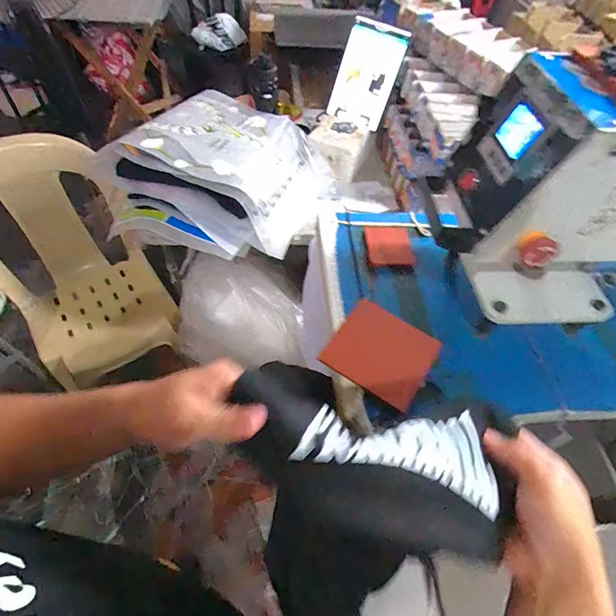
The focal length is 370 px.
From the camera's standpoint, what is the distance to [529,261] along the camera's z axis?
39.7 centimetres

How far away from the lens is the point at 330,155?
1.03 metres

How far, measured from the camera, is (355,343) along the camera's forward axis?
534 mm

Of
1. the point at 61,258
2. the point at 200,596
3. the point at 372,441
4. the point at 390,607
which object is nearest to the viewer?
the point at 372,441

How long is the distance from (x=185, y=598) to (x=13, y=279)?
1095 mm

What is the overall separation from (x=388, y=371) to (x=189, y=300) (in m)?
0.83

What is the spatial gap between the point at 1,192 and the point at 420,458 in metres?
1.30

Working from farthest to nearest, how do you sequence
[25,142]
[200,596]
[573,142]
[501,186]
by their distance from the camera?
[25,142] > [200,596] > [501,186] > [573,142]

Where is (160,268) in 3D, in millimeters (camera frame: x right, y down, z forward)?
(-463, -123, 1155)

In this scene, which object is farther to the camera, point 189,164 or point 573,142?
point 189,164

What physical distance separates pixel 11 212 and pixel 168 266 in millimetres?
485

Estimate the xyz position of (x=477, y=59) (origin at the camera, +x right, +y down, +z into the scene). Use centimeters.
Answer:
(43.1, -63.2, 94.0)

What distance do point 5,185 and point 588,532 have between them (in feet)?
4.61

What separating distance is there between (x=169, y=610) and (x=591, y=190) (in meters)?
0.64

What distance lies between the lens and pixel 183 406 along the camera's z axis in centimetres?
26.7

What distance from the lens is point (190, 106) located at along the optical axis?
2.953 ft

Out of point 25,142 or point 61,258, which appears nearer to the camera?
point 25,142

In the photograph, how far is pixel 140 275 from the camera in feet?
3.88

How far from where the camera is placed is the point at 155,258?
1.14 metres

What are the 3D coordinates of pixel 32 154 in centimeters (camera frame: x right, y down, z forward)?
(-74.8, -41.7, 100.2)

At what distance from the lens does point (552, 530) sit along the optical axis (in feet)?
0.87

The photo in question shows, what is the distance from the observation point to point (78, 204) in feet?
3.65
